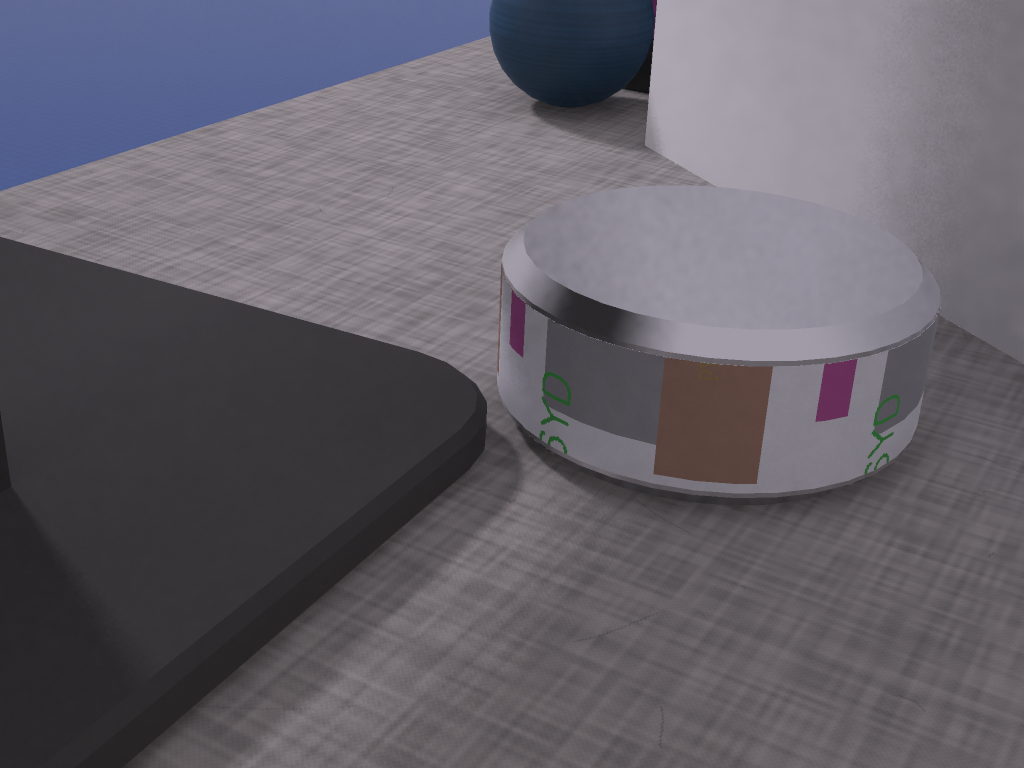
Query: ok so the spot at (155, 635) and the spot at (79, 247), which one is further away from the camera in this shot
Result: spot at (79, 247)
Query: What depth would a depth sensor at the camera report for the spot at (531, 324)? Report lengths in inches. A rough figure will do. Leave out the unit.
Result: 10
Query: Which one's nearer, the spot at (333, 436) or the spot at (175, 641)?
Result: spot at (175, 641)
Query: Tell me the distance from the camera to the spot at (13, 70). Report lengths in inches. A rough figure will do. Leave out the unit.
Result: 154
Query: At what distance from the camera does the spot at (152, 115) appear? Report lengths in inches. A rough figure will do. Leave out the unit.
Result: 140
Query: Find the distance between the spot at (333, 436) and the spot at (79, 247). Report lengths in inches. A rough figure will do. Leave out the unit.
Result: 5
Query: Could you tell me how far apart the spot at (175, 641) and the spot at (531, 324) really are? Report lengths in inches. A rough figure will do. Leave out the unit.
Result: 4
